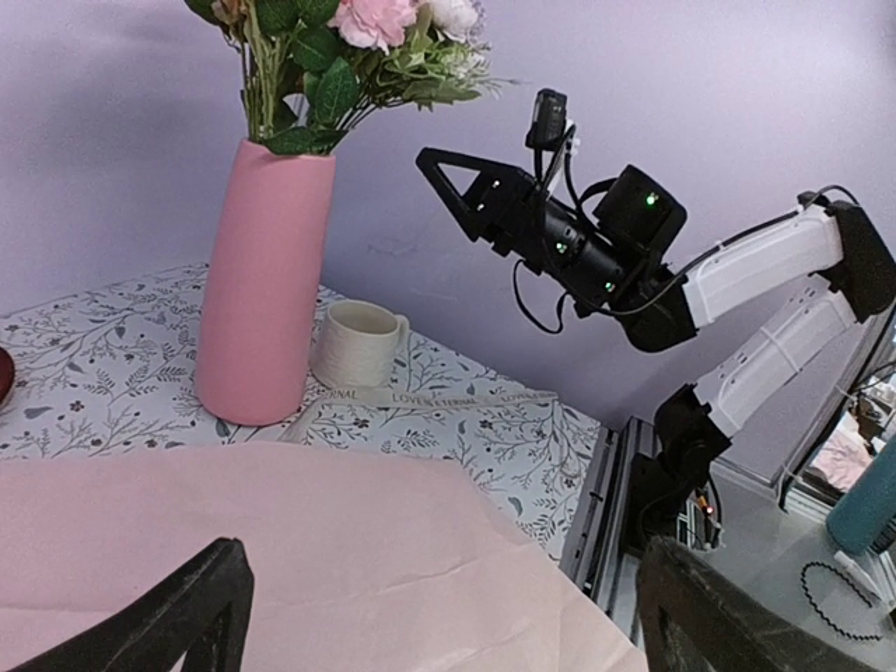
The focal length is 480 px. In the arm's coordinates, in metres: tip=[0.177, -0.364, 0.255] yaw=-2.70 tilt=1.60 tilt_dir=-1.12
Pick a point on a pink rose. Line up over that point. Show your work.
Pink rose: pixel (371, 24)
Going straight down, the gripper lands: below the image
Error right in the image ≈ -0.100 m
Error up in the image ≈ 0.281 m
Image right, in the arm's axes = (cos(yaw), sin(yaw)) = (cos(-2.70), sin(-2.70)) = (-0.904, -0.427)
Image up, in the arm's axes = (-sin(yaw), cos(yaw)) = (0.427, -0.904)
Move = error right × image right + error up × image up = -0.100 × (-0.904, -0.427) + 0.281 × (0.427, -0.904) = (0.210, -0.211) m
Goal = tip + move = (0.177, -0.364) + (0.210, -0.211) = (0.387, -0.575) m
Length of the move = √(0.210² + (-0.211)²) = 0.298 m
Lined up already (within 0.02 m)? 0.298 ≥ 0.02, so no
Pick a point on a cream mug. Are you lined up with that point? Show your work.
Cream mug: pixel (361, 339)
Going straight down, the gripper lands: below the image
Error right in the image ≈ -0.048 m
Error up in the image ≈ 0.415 m
Image right, in the arm's axes = (cos(yaw), sin(yaw)) = (cos(-2.70), sin(-2.70)) = (-0.904, -0.427)
Image up, in the arm's axes = (-sin(yaw), cos(yaw)) = (0.427, -0.904)
Move = error right × image right + error up × image up = -0.048 × (-0.904, -0.427) + 0.415 × (0.427, -0.904) = (0.221, -0.355) m
Goal = tip + move = (0.177, -0.364) + (0.221, -0.355) = (0.398, -0.719) m
Length of the move = √(0.221² + (-0.355)²) = 0.418 m
Lined up (within 0.02 m)? 0.418 ≥ 0.02, so no
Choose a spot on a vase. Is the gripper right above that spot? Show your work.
Vase: pixel (259, 301)
Going straight down, the gripper lands: below the image
Error right in the image ≈ -0.140 m
Error up in the image ≈ 0.306 m
Image right, in the arm's axes = (cos(yaw), sin(yaw)) = (cos(-2.70), sin(-2.70)) = (-0.904, -0.427)
Image up, in the arm's axes = (-sin(yaw), cos(yaw)) = (0.427, -0.904)
Move = error right × image right + error up × image up = -0.140 × (-0.904, -0.427) + 0.306 × (0.427, -0.904) = (0.257, -0.217) m
Goal = tip + move = (0.177, -0.364) + (0.257, -0.217) = (0.434, -0.581) m
Length of the move = √(0.257² + (-0.217)²) = 0.336 m
Lined up (within 0.02 m)? 0.336 ≥ 0.02, so no
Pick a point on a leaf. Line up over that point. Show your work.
Leaf: pixel (318, 48)
Going straight down, the gripper lands: below the image
Error right in the image ≈ -0.132 m
Error up in the image ≈ 0.282 m
Image right, in the arm's axes = (cos(yaw), sin(yaw)) = (cos(-2.70), sin(-2.70)) = (-0.904, -0.427)
Image up, in the arm's axes = (-sin(yaw), cos(yaw)) = (0.427, -0.904)
Move = error right × image right + error up × image up = -0.132 × (-0.904, -0.427) + 0.282 × (0.427, -0.904) = (0.240, -0.199) m
Goal = tip + move = (0.177, -0.364) + (0.240, -0.199) = (0.417, -0.563) m
Length of the move = √(0.240² + (-0.199)²) = 0.312 m
Lined up already (within 0.02 m)? 0.312 ≥ 0.02, so no
